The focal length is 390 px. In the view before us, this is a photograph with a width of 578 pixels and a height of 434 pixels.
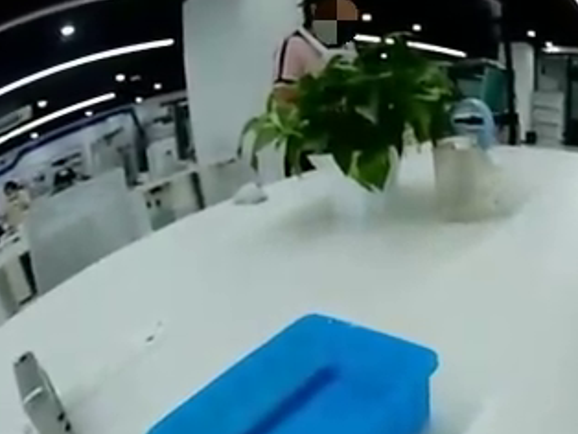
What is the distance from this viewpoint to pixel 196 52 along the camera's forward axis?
11.738ft

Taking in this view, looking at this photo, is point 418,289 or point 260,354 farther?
point 418,289

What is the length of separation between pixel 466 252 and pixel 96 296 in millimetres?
645

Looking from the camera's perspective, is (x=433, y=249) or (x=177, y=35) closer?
(x=433, y=249)

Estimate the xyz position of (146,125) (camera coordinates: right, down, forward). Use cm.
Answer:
(-188.5, -123.8, 471.2)

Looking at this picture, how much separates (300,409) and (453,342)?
0.15 m

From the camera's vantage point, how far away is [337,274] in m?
0.49

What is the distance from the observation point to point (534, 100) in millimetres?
4900

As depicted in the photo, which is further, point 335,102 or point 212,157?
point 212,157

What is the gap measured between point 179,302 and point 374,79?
1.441ft

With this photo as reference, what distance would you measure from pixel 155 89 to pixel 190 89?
1312mm

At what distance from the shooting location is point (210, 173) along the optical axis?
3.49 m

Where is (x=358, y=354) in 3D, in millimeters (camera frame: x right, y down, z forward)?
(50, 102, 272)

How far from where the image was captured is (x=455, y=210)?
620 mm

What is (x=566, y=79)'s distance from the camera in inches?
178.54

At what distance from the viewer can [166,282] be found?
24.88 inches

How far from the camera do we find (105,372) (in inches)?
16.01

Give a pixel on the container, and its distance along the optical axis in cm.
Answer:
[291, 433], 25.1 cm
